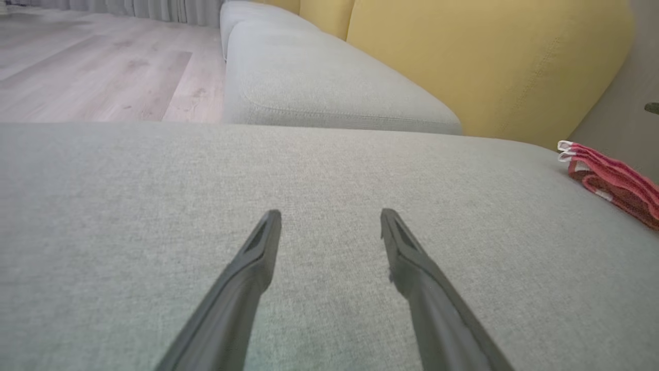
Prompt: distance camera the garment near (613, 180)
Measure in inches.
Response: Roughly 11.9 inches

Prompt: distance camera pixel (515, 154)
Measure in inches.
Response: Roughly 15.2 inches

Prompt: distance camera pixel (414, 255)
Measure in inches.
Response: Roughly 3.1 inches

